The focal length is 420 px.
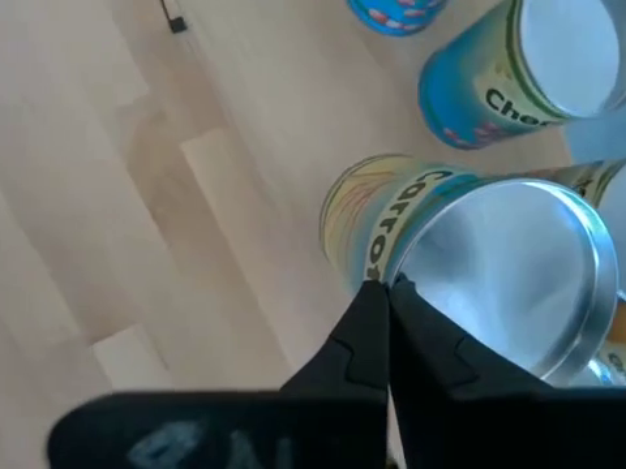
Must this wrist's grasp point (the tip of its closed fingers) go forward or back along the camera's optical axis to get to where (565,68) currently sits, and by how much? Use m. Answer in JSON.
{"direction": "forward", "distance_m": 0.058}

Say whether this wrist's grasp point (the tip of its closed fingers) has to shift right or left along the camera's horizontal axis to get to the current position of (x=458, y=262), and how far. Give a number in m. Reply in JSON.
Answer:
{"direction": "right", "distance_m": 0.025}

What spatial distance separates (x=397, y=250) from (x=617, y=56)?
0.144 metres

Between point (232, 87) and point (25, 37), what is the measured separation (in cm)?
23.1

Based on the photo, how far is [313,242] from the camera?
252mm

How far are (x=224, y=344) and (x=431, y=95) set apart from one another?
0.277 meters

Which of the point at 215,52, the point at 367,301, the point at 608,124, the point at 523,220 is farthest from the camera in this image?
the point at 608,124

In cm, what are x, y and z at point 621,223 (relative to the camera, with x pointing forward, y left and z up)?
(17.6, -13.5, 0.5)

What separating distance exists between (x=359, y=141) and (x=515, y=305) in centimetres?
15.4

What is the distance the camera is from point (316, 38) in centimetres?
24.6

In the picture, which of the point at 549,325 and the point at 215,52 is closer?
the point at 549,325

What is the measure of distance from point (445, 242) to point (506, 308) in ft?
0.096

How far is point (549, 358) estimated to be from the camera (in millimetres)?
127

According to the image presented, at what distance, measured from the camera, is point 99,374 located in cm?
37.7

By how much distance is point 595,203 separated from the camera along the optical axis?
175mm

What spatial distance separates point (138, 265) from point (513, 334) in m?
0.328

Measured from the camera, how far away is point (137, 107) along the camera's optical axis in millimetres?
370

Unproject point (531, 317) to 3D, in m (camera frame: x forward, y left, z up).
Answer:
(0.126, -0.067, -0.025)

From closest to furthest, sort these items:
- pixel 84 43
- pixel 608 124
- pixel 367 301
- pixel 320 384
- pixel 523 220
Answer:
pixel 320 384 → pixel 367 301 → pixel 523 220 → pixel 84 43 → pixel 608 124

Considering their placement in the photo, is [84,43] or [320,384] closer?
[320,384]

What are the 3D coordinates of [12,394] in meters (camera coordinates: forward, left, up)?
(0.367, 0.249, -0.133)

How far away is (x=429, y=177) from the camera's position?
0.132 m

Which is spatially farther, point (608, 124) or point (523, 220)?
point (608, 124)

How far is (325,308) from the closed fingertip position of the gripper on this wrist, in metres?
0.300

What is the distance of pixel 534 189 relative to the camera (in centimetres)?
11.9

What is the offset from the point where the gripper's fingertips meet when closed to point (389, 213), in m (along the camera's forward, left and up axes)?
(0.022, -0.006, 0.025)

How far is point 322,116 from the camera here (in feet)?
0.816
